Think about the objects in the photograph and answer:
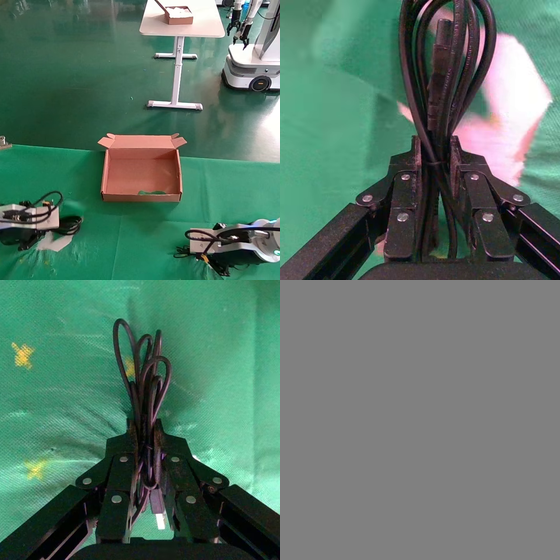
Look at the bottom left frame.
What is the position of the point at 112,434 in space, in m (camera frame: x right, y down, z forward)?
(-0.018, 0.010, 0.165)

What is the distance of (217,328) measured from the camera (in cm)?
17.7

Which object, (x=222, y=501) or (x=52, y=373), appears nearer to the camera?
(x=222, y=501)

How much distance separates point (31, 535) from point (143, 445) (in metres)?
0.083

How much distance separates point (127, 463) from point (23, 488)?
0.083 m

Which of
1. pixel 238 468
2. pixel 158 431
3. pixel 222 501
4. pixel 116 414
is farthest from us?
pixel 238 468

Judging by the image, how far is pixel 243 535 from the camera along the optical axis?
89 mm

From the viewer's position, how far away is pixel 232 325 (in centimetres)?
18.0

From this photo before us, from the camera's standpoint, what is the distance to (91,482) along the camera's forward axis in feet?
0.327

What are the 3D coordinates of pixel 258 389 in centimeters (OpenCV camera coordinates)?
(8.6, -2.2, 19.1)

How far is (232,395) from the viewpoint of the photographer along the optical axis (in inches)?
7.30

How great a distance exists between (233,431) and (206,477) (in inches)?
3.75

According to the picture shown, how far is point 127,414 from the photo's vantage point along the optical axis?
0.166 metres

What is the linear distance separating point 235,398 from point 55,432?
12.7 centimetres

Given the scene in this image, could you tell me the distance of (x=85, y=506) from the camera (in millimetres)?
93

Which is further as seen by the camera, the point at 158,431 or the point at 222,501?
the point at 158,431

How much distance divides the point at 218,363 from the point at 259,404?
45 millimetres

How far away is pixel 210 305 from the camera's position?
17.4 centimetres

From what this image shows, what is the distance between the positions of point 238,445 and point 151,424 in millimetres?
82

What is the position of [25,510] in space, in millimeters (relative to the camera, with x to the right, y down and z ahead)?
(-72, 57, 155)

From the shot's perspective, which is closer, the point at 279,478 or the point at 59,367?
the point at 59,367

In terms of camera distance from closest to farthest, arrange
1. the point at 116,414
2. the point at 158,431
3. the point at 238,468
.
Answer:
the point at 158,431 < the point at 116,414 < the point at 238,468

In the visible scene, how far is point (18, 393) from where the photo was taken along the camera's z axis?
0.148m
